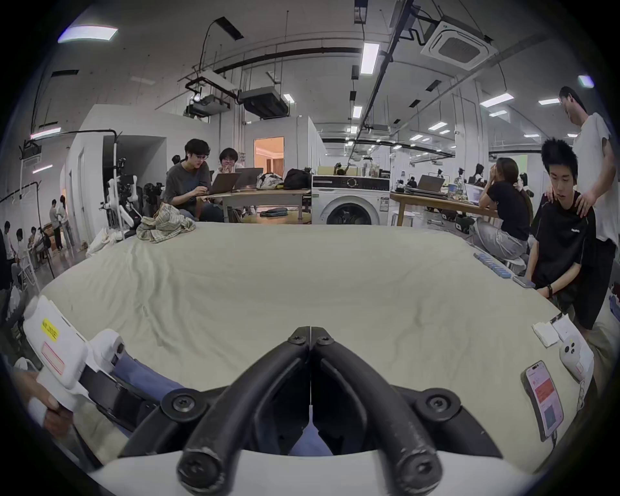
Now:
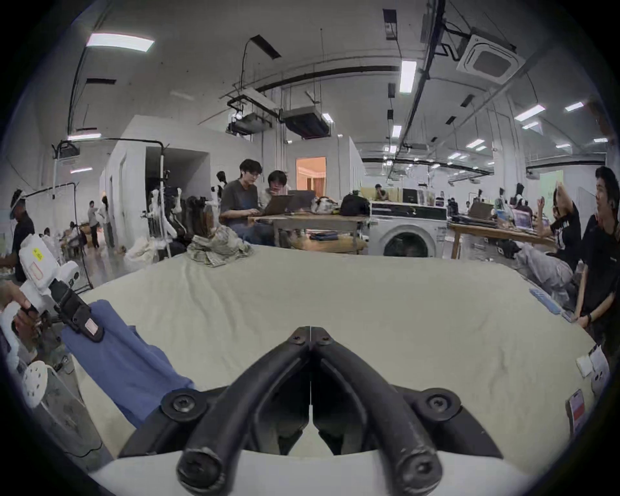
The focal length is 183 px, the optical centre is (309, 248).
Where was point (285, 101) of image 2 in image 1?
[245, 82]
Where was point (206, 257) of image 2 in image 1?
[151, 235]
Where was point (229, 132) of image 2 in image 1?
[187, 115]
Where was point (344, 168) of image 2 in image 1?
[302, 148]
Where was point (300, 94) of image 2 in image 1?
[261, 75]
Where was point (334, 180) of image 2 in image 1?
[292, 159]
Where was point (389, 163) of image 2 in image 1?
[351, 143]
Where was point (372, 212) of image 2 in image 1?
[313, 185]
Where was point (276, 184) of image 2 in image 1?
[227, 162]
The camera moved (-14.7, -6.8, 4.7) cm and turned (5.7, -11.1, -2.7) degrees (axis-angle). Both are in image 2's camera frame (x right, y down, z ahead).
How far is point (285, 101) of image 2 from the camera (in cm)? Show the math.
In image 1: (245, 82)
Lens distortion: too large to triangulate
Depth by eye ≈ 485.8 cm
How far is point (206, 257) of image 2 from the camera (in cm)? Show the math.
In image 1: (151, 235)
Lens distortion: too large to triangulate
Depth by eye ≈ 80.2 cm
